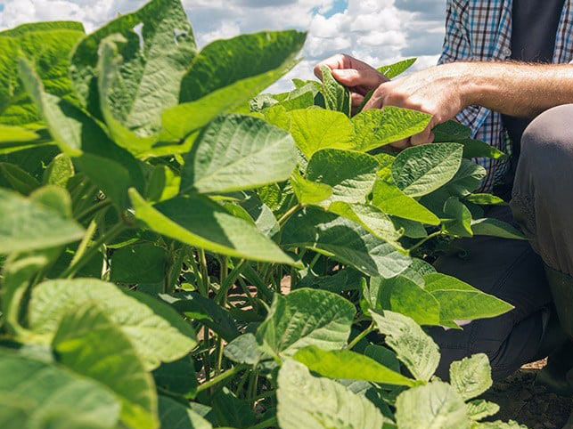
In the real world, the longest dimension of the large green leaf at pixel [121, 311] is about 5.6 inches.
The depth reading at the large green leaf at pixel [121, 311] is 34.9 inches.
